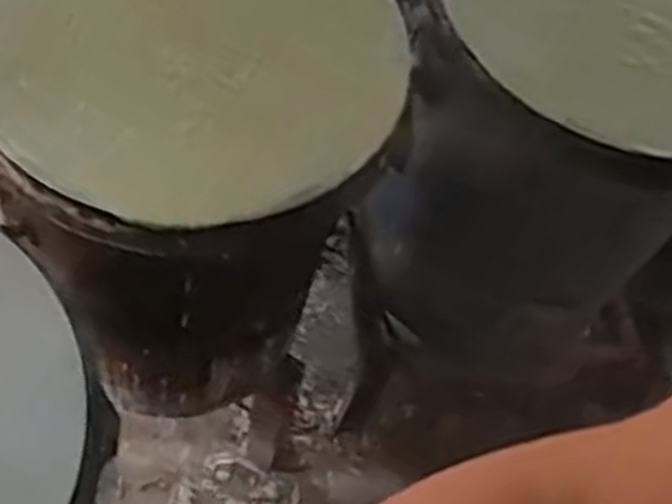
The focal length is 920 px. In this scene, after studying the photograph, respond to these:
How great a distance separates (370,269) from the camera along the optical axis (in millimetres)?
1259

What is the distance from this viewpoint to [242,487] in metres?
1.450

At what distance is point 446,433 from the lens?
161.0 centimetres

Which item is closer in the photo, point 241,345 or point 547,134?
point 547,134

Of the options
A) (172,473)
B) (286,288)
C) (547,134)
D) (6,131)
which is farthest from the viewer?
(172,473)

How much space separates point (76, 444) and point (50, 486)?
1.30 inches

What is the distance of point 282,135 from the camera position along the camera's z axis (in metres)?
0.808

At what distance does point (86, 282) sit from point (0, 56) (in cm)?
22.4

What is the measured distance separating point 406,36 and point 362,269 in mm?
437

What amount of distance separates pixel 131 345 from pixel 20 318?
0.302 meters

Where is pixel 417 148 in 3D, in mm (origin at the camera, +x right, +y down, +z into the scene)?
(71, -90, 823)

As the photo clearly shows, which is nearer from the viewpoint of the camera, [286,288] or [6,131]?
[6,131]

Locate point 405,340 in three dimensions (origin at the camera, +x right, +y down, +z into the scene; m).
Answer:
(0.099, 0.130, 1.346)

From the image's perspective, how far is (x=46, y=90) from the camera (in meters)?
0.753

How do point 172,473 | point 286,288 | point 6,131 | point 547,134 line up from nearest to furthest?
1. point 6,131
2. point 547,134
3. point 286,288
4. point 172,473

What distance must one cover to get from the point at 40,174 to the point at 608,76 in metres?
0.540

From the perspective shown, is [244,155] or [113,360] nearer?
[244,155]

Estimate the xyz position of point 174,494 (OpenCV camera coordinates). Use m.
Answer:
(-0.254, 0.382, 1.422)

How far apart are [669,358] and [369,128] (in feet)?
3.488

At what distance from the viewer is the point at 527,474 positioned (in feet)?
1.405

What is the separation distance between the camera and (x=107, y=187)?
0.743 meters

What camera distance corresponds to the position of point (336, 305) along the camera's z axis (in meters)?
1.647

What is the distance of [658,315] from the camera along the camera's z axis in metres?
1.657
